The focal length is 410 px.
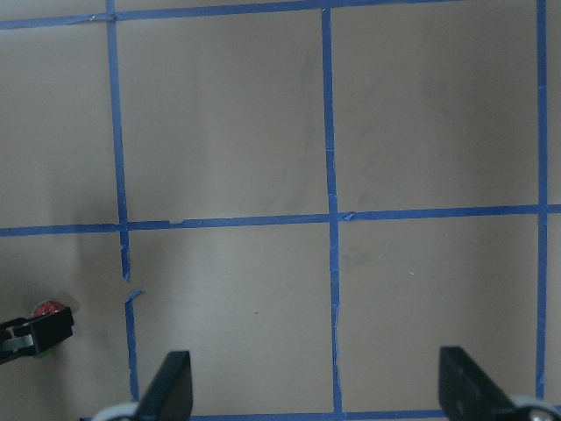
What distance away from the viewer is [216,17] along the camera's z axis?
0.455 meters

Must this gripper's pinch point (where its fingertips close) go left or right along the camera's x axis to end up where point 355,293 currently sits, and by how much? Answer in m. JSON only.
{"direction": "right", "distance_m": 0.073}

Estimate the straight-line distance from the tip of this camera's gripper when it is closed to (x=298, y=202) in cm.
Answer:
31.5

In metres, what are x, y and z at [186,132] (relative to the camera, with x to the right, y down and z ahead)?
(-0.109, -0.091, 0.465)

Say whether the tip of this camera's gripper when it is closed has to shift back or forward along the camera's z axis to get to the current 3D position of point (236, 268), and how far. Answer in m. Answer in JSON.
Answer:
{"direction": "forward", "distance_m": 0.315}

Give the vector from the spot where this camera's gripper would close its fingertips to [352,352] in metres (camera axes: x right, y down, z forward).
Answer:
(0.071, 0.107, 0.318)

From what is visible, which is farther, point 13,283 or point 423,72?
point 13,283

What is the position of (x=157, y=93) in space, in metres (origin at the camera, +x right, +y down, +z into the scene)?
(-0.142, -0.135, 0.463)

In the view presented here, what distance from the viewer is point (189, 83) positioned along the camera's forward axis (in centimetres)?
46.1

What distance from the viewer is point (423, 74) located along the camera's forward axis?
0.453 metres

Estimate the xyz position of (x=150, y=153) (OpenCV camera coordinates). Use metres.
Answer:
(-0.151, -0.067, 0.468)

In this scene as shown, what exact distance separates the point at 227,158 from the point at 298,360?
0.252 meters

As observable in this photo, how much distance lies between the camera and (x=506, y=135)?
0.455 metres

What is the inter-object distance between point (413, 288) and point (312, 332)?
0.128 metres

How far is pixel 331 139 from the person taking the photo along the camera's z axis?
18.17 inches

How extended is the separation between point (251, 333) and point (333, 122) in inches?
10.36

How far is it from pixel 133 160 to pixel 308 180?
0.203 meters

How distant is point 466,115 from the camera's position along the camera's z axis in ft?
1.493

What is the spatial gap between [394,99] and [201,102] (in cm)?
21.8

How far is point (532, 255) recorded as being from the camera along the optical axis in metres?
0.464

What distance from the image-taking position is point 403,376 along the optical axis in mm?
479

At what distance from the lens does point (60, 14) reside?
0.459 metres

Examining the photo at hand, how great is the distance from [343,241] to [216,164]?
171 mm
